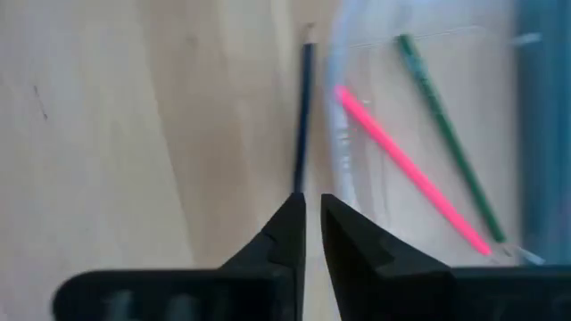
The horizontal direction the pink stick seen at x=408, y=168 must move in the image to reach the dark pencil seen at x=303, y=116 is left.
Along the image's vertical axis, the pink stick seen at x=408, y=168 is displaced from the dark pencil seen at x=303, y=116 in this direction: down.
